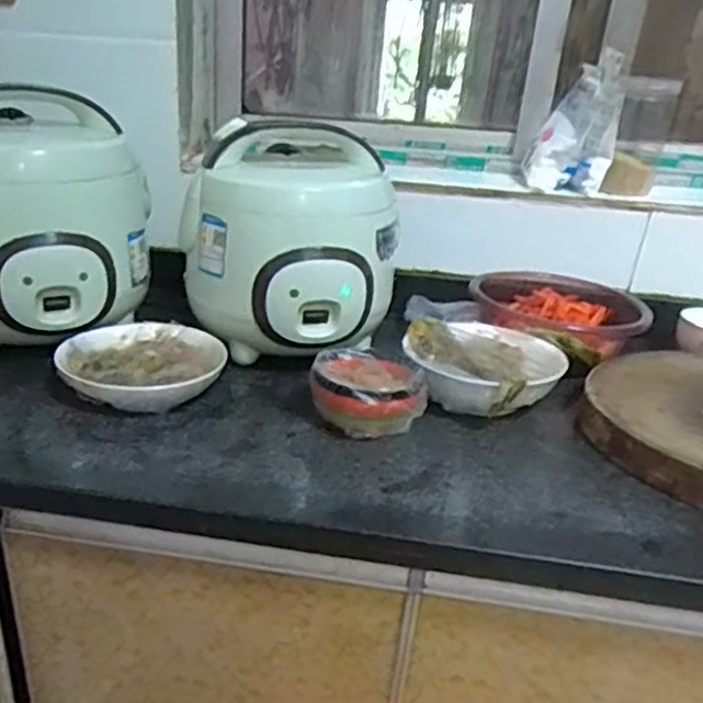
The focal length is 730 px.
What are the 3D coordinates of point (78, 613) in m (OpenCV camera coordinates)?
(-0.283, 0.270, 0.706)

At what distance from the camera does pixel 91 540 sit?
26.42 inches

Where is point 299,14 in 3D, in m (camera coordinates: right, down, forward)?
(-0.085, -0.524, 1.218)

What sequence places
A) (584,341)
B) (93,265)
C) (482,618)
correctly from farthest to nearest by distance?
(584,341) > (93,265) > (482,618)

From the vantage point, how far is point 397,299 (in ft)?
3.438

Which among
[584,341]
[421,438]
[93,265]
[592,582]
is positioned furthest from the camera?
[584,341]

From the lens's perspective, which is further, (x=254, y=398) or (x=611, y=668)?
(x=254, y=398)

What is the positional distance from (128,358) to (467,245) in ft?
1.724

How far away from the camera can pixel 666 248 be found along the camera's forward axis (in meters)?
1.045

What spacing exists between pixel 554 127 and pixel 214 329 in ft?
1.772

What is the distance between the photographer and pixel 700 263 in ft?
3.429

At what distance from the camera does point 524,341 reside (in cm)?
89.0

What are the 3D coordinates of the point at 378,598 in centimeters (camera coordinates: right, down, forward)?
(2.5, 22.7, 64.9)

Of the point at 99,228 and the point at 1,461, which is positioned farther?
the point at 99,228

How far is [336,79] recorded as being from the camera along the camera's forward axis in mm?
1245

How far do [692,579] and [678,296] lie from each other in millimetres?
574

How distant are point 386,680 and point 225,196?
0.538 metres

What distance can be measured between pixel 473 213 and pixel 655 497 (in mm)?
501

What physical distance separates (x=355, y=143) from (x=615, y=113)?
34.1 centimetres

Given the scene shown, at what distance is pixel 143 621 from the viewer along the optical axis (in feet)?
2.289

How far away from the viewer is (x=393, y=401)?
2.339ft

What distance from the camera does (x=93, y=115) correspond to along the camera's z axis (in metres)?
0.890
